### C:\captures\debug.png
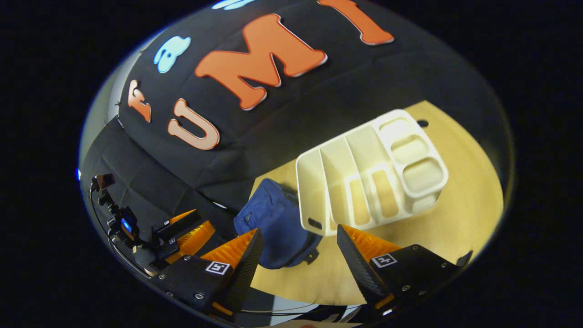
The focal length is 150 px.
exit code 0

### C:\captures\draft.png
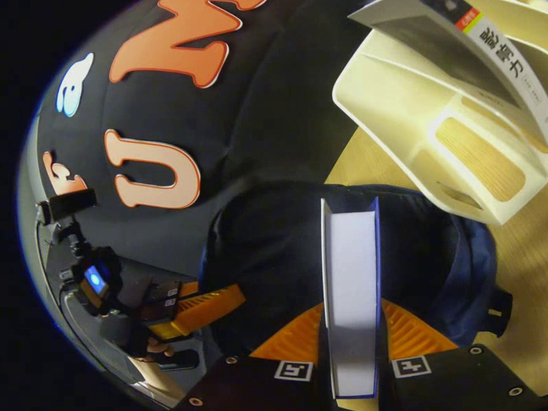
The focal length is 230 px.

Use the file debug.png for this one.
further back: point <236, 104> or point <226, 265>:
point <236, 104>
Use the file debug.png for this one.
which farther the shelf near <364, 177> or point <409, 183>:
shelf near <364, 177>
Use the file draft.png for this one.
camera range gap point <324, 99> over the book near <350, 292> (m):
0.340
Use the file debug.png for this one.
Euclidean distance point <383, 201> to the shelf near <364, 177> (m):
0.111
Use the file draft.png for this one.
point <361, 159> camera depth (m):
0.487
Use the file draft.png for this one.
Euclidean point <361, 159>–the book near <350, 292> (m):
0.449
